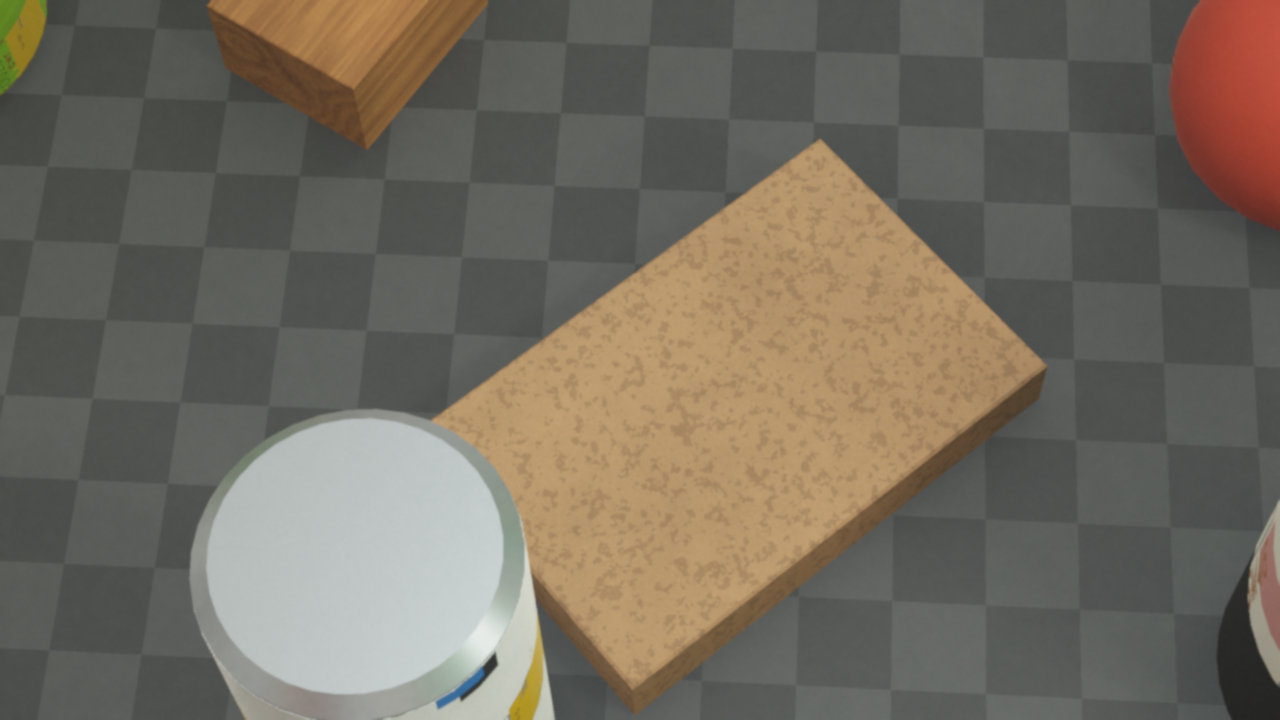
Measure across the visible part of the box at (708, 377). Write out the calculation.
Physical size: about 8.7 cm
Opposite edges: (630, 277), (844, 550)
Size in the image = sqrt((844 - 630)^2 + (550 - 277)^2) = 347 px
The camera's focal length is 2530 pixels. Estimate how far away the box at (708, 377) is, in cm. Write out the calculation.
Depth = focal length * physical size / size in the image = 2530 * 8.7 / 347 = 63.4 cm
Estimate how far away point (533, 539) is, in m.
0.603
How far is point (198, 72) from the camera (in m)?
0.689
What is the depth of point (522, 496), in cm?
60.8
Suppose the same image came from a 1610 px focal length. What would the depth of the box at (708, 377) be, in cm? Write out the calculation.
Depth = focal length * physical size / size in the image = 1610 * 8.7 / 347 = 40.4 cm
